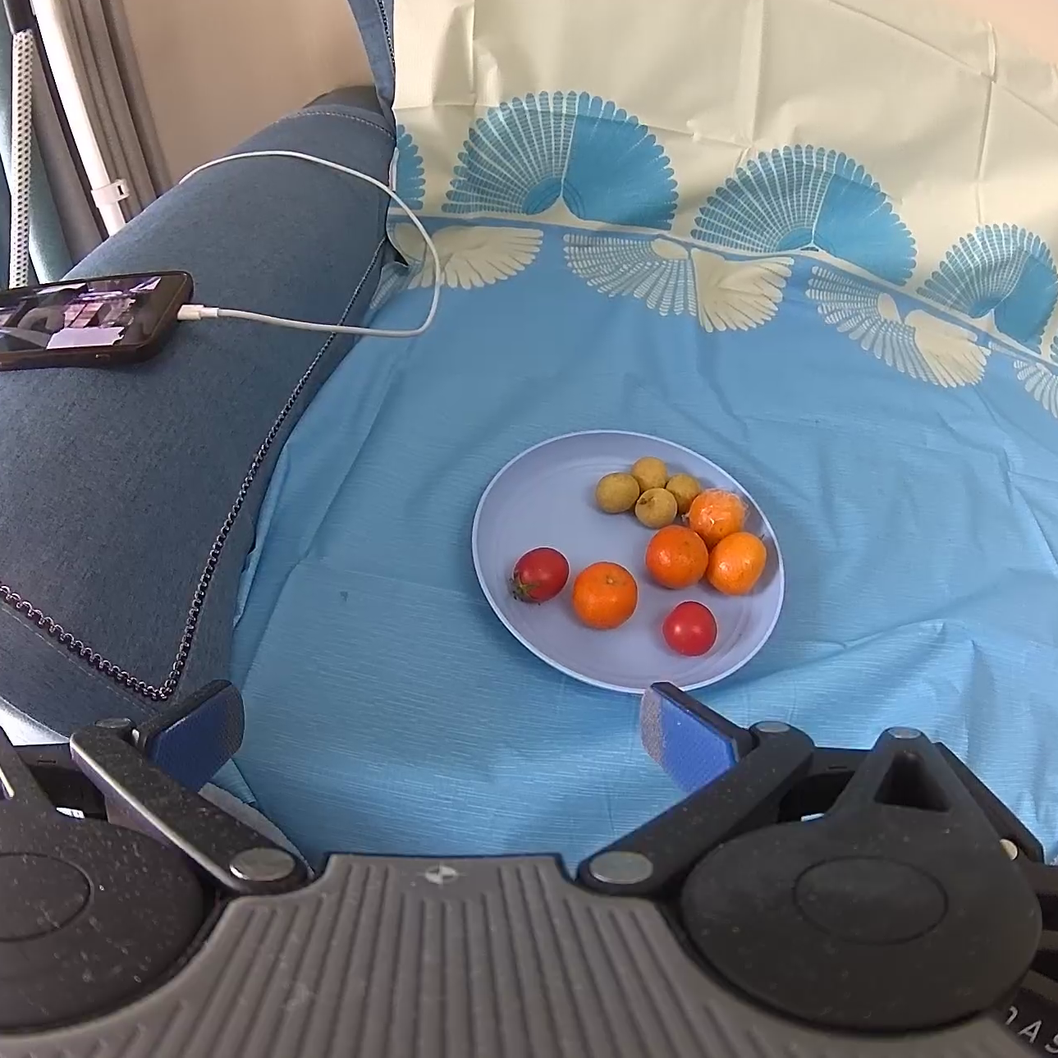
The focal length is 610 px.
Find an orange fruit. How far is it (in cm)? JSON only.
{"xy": [602, 588], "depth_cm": 32.1}
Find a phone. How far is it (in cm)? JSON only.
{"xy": [104, 318], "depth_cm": 27.9}
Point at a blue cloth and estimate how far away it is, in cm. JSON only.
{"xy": [948, 529], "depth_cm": 36.1}
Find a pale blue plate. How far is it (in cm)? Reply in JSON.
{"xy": [538, 500], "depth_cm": 38.7}
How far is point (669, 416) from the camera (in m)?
0.440
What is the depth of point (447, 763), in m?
0.294
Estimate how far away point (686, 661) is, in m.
0.317
